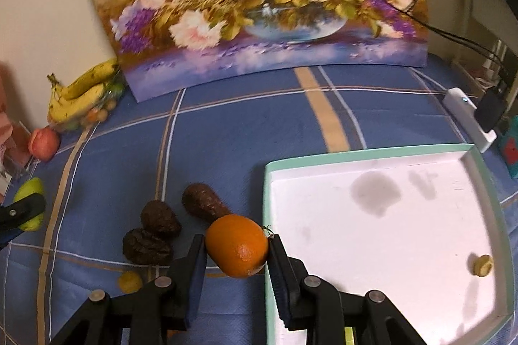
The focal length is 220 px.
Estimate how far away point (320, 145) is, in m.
0.230
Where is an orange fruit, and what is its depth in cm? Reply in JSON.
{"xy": [236, 242], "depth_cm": 10.2}
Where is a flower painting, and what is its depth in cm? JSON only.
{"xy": [188, 12], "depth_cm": 25.6}
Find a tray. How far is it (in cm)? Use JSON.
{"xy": [401, 222], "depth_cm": 17.0}
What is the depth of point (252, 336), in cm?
15.7
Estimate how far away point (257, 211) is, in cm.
21.5
